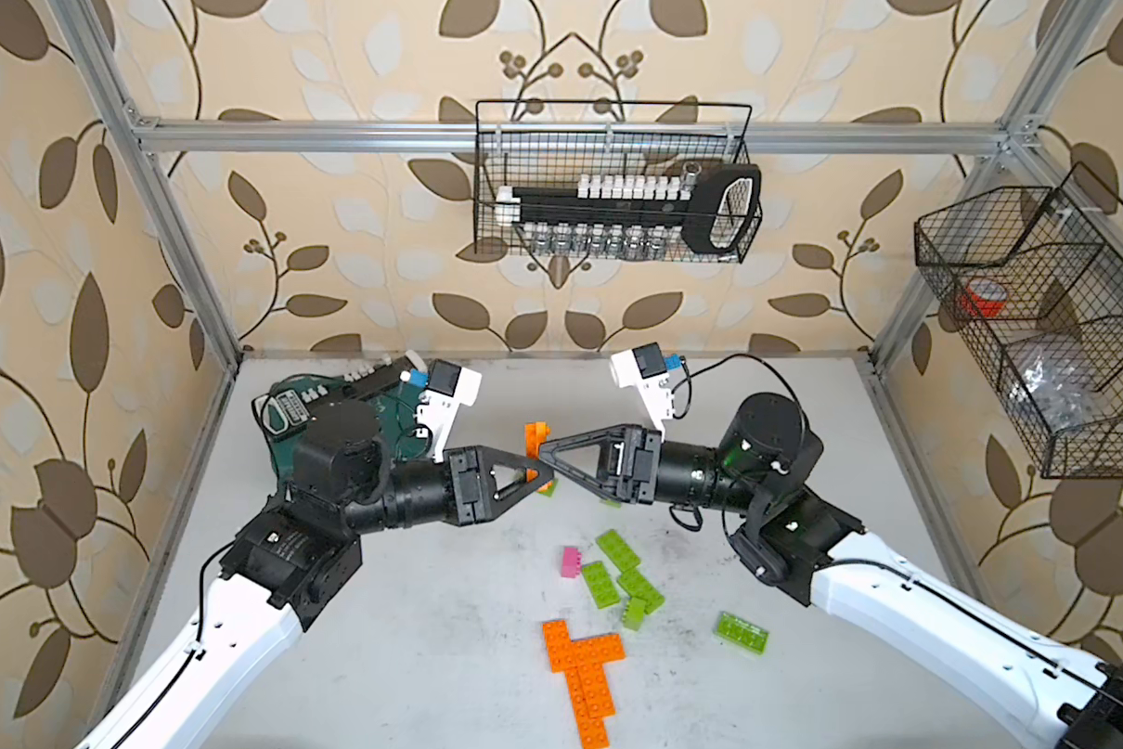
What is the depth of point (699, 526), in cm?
64.7
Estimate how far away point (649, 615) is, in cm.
92.2
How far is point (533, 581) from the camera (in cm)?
96.3
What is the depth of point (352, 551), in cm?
53.3
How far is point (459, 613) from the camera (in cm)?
92.9
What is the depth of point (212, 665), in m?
0.46
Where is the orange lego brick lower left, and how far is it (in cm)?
(593, 728), 82.7 cm
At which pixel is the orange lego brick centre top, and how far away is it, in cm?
(587, 652), 87.4 cm
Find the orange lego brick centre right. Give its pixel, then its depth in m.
(597, 696), 0.845 m
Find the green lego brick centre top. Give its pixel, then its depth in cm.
(613, 544), 99.3 cm
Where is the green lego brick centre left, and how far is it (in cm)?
(597, 575), 95.6 cm
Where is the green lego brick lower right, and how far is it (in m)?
(744, 634), 0.904 m
